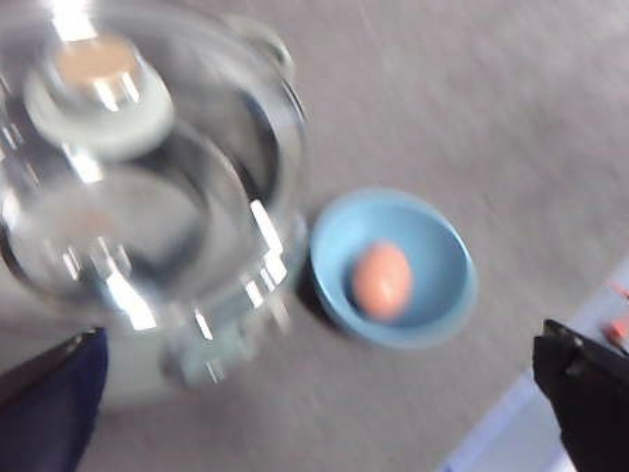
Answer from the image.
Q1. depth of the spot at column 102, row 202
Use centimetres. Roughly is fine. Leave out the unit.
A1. 46

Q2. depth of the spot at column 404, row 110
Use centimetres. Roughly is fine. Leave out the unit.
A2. 61

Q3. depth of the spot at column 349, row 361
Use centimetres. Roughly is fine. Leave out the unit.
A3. 47

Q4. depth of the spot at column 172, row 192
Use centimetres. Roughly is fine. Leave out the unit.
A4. 49

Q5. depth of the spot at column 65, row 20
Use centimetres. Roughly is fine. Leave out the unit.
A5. 40

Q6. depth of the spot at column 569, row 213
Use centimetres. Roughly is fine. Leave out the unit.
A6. 58

